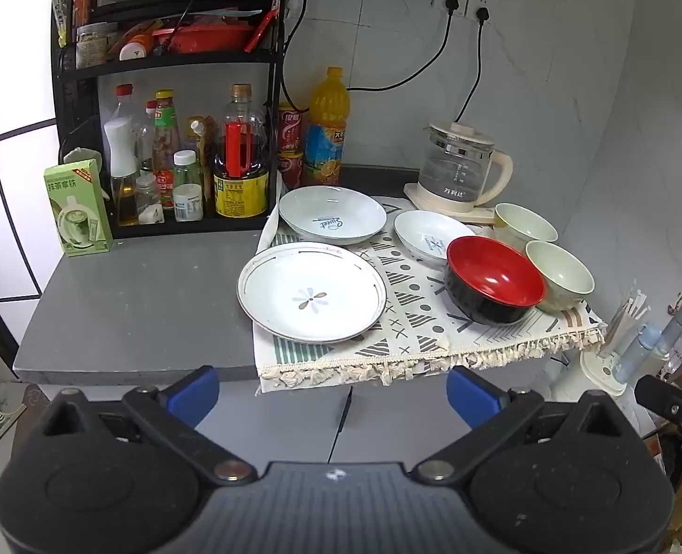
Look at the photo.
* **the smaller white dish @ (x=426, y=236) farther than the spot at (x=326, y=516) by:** 23.6 inches
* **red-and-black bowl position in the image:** (x=494, y=280)
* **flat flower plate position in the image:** (x=312, y=292)
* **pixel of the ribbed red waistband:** ribbed red waistband not found
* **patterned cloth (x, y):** (x=412, y=319)
